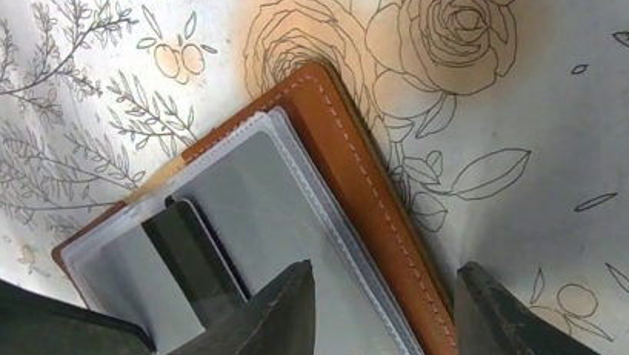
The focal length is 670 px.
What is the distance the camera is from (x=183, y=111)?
19.0 cm

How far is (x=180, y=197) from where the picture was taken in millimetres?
188

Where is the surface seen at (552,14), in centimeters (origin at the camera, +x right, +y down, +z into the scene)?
(4.3, -2.9, 11.6)

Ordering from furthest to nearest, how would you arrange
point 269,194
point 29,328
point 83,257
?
point 83,257 > point 29,328 > point 269,194

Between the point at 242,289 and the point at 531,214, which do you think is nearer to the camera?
the point at 531,214

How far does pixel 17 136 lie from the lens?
0.253m

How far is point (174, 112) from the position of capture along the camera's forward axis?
0.192 meters

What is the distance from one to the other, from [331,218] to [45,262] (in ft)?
0.547

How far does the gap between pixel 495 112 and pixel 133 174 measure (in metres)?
0.127

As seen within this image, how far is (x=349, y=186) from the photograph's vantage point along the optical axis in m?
0.155

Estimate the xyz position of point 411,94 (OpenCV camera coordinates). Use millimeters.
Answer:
(21, -18, 141)

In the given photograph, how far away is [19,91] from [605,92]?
19.8cm

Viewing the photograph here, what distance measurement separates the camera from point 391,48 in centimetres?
14.0

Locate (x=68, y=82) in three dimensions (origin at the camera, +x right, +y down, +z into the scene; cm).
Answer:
(-7.7, -3.0, 21.9)

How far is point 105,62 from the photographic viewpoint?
204 mm

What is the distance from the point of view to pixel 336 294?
0.534 feet

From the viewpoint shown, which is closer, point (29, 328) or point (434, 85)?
point (434, 85)

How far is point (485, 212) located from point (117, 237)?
0.123 m

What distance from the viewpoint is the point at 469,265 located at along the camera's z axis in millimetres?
141

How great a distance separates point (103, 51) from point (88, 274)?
7.9cm

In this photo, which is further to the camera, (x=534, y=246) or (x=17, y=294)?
(x=17, y=294)

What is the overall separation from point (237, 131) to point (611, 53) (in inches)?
3.54

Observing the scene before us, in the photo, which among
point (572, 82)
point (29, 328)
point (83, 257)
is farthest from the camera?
point (83, 257)
